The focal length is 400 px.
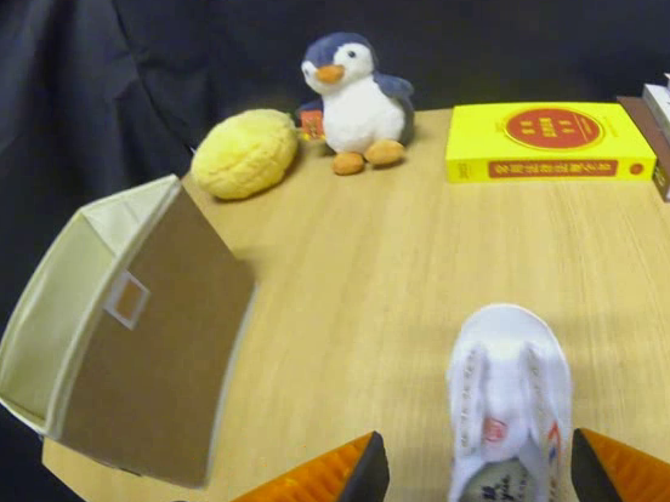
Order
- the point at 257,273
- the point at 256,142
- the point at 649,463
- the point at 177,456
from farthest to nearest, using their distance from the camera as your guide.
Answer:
the point at 256,142 → the point at 257,273 → the point at 177,456 → the point at 649,463

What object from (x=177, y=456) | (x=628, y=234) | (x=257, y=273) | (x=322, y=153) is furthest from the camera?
(x=322, y=153)

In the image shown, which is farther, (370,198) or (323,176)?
(323,176)

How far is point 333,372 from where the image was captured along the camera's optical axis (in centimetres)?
33.5

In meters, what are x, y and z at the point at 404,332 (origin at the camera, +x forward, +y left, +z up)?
(0.338, -0.059, -0.082)

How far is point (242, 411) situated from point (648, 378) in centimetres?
35.0

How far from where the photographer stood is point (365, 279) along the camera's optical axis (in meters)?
0.40

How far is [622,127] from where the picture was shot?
400mm

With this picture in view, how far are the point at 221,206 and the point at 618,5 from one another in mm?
731

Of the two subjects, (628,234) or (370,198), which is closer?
(628,234)

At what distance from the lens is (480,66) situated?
2.000ft

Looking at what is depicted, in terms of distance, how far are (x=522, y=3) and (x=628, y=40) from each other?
0.622 feet

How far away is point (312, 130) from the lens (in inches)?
22.49

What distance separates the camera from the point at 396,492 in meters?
0.24

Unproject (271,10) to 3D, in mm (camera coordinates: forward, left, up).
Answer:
(687, 189, 565)

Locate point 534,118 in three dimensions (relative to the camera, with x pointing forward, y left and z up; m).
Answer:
(0.470, -0.257, 0.218)

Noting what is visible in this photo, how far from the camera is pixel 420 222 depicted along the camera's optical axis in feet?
1.42

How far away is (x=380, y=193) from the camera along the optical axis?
1.641 feet

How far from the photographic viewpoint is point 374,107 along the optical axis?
0.50 metres

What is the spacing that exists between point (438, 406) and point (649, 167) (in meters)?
0.39

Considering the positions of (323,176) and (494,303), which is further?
(323,176)

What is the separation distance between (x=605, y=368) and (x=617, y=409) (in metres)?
0.04

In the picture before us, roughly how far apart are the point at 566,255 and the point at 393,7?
0.59 meters
